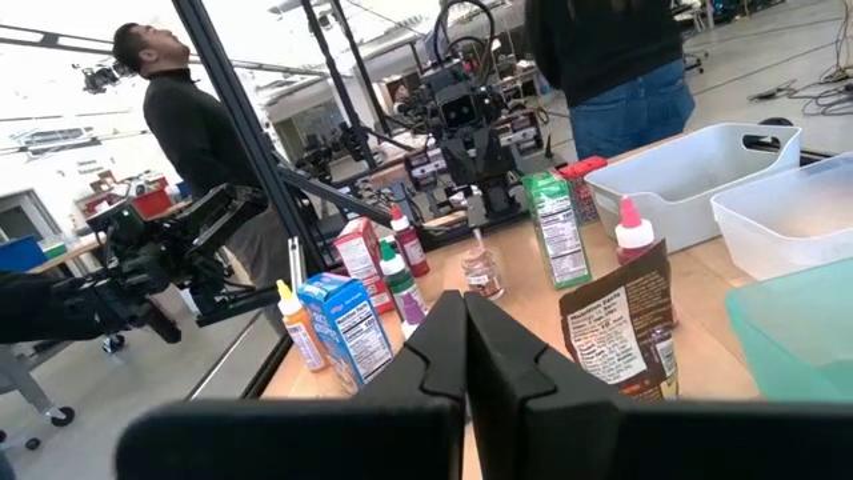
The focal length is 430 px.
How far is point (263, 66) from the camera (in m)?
4.000
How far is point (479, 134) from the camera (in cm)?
55.2
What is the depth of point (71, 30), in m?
3.005
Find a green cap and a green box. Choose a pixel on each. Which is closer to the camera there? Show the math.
Green cap: pixel (387, 248), depth ≈ 50.7 cm
Green box: pixel (547, 186), depth ≈ 45.5 cm
Compare the depths: 45.5 < 50.7
Answer: green box
